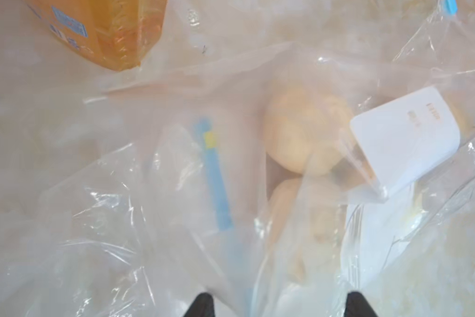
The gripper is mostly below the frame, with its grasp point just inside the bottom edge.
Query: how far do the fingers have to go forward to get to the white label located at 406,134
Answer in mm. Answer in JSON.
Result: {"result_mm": 110}
